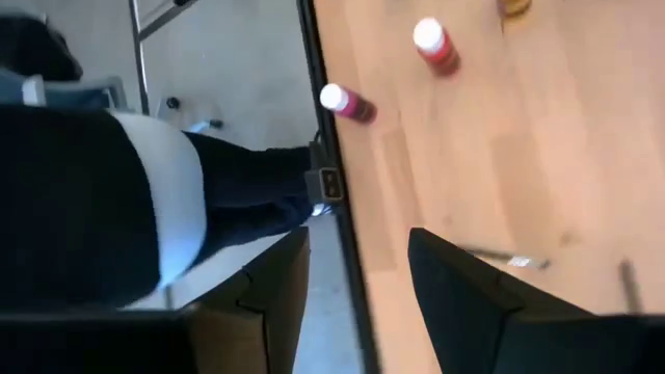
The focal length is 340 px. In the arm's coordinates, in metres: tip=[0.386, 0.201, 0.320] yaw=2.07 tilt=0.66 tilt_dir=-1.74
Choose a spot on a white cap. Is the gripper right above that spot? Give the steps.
White cap: at (334, 98)
Where the gripper would land: (488, 207)
Error right in the picture ~ -0.146 m
Error up in the picture ~ 0.124 m
Picture right, in the arm's axes = (cos(yaw), sin(yaw)) = (cos(2.07), sin(2.07)) = (-0.479, 0.878)
Picture up, in the arm's axes = (-sin(yaw), cos(yaw)) = (-0.878, -0.479)
Move = error right * picture right + error up * picture up = -0.146 * (-0.479, 0.878) + 0.124 * (-0.878, -0.479) = (-0.039, -0.188) m
Goal = tip + move = (0.386, 0.201) + (-0.039, -0.188) = (0.347, 0.013) m
Length of the move = sqrt((-0.039)**2 + (-0.188)**2) = 0.192 m
Lined up (within 0.02 m)? 0.192 >= 0.02, so no
